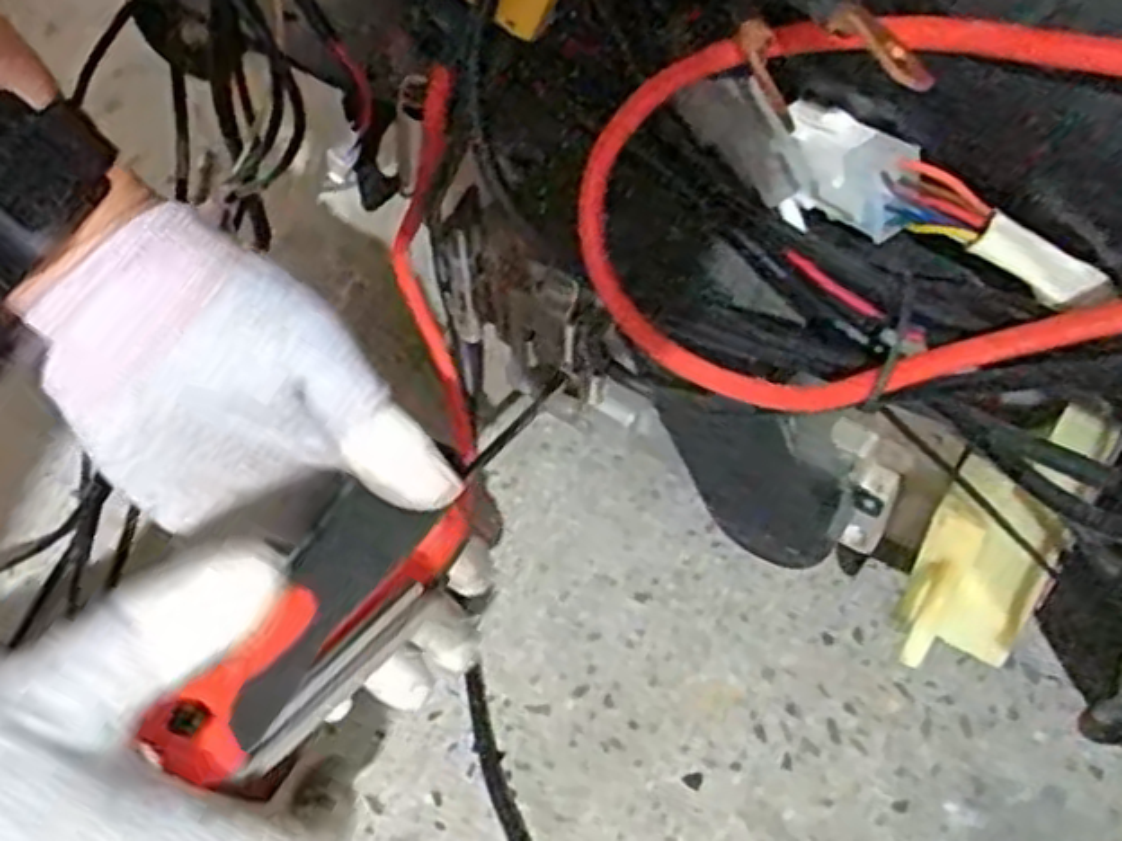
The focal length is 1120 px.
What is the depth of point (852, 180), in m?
0.235
